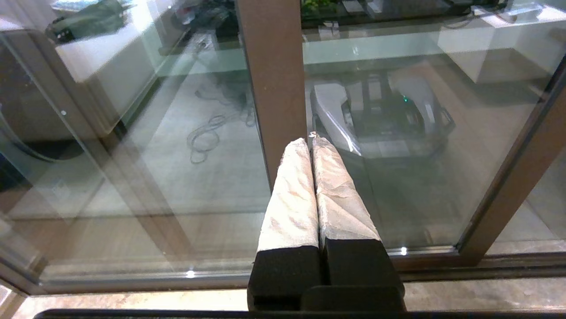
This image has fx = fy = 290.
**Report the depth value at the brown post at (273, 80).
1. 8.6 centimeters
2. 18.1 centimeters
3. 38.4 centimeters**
3

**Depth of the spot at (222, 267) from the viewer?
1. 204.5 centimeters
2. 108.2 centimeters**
2

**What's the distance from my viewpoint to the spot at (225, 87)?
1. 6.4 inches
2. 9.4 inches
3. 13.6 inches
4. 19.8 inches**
4

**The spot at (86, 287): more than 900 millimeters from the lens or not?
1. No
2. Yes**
2

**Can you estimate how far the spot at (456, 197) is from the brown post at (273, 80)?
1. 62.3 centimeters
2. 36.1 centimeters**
1

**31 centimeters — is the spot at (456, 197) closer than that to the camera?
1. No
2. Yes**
1

